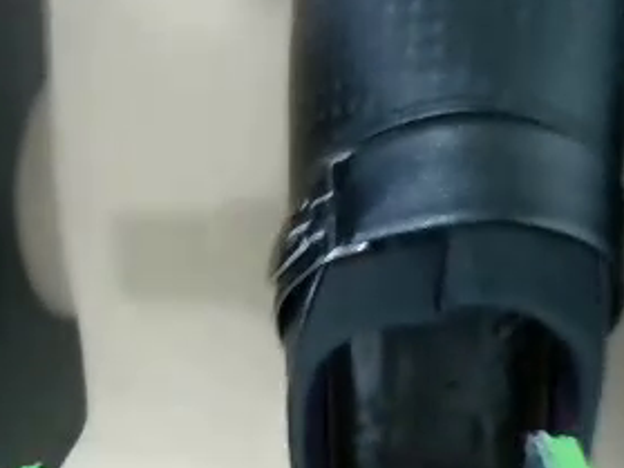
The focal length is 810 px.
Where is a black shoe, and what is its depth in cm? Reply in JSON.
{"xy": [450, 251], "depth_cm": 15.0}
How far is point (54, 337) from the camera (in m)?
0.263
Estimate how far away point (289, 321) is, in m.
0.181
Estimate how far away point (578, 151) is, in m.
0.155
